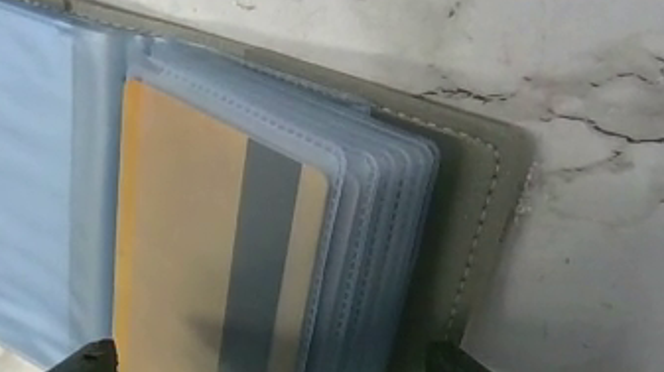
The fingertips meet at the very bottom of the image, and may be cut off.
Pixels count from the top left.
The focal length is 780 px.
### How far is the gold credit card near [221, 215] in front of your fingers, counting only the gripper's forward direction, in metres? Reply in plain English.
The approach depth from the fingertips to the gold credit card near [221, 215] is about 0.018 metres.

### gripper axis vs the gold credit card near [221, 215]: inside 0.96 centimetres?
no

